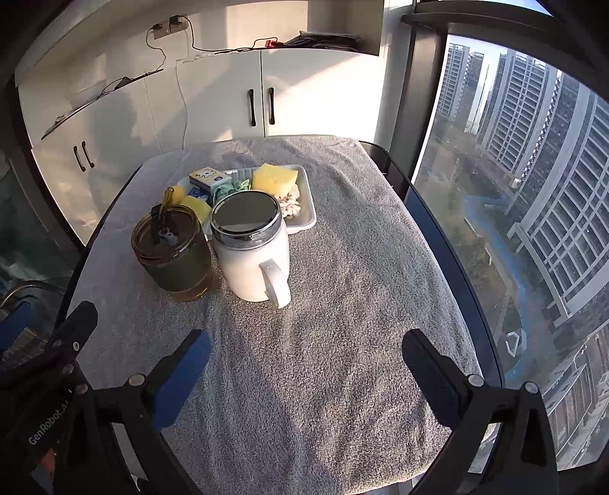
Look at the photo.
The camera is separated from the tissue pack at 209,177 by 388mm.
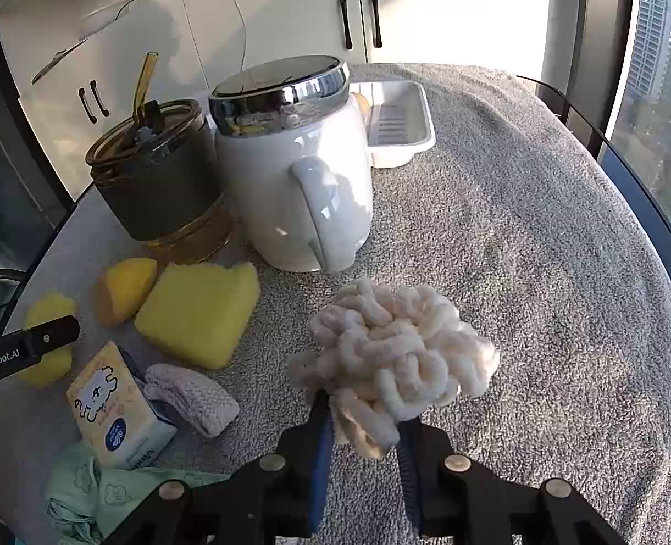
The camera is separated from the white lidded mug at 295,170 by 152mm.
